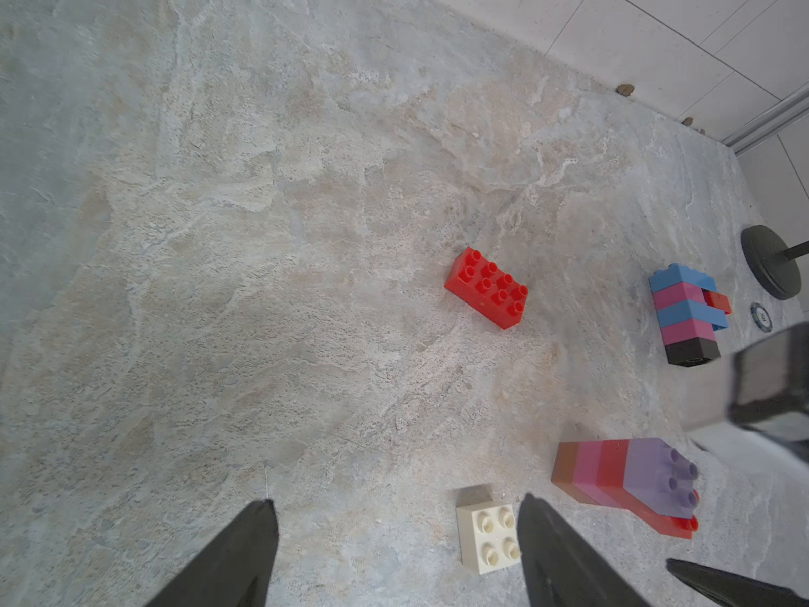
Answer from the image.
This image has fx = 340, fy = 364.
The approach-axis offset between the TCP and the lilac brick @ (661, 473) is 73 mm.
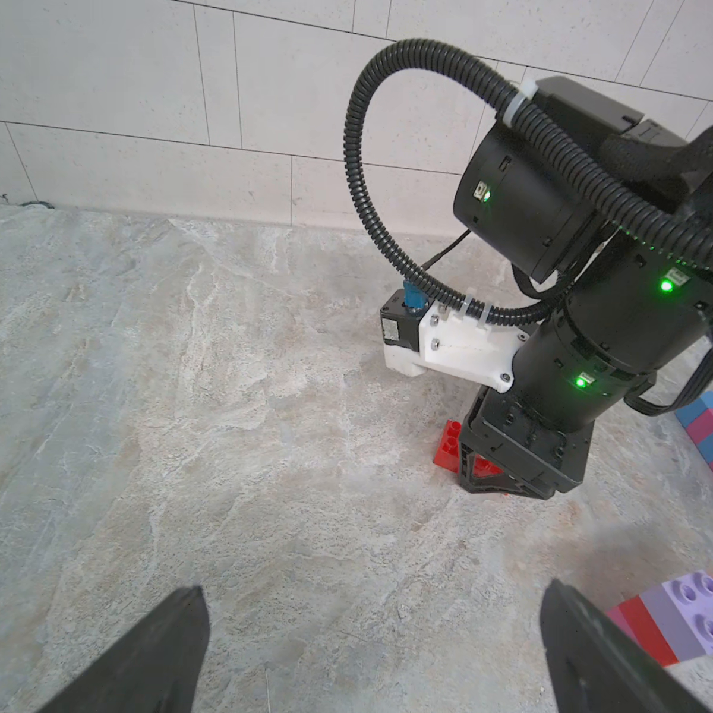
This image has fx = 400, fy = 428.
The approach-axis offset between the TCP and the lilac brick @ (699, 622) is 63 mm.
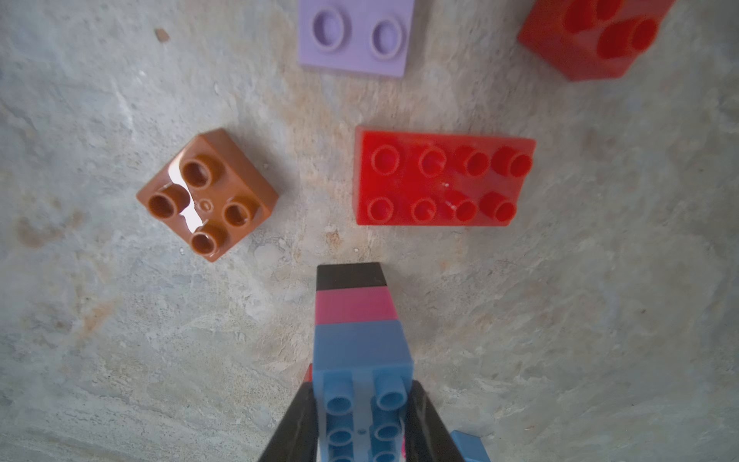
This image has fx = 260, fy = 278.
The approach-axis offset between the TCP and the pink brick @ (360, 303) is 21 mm.
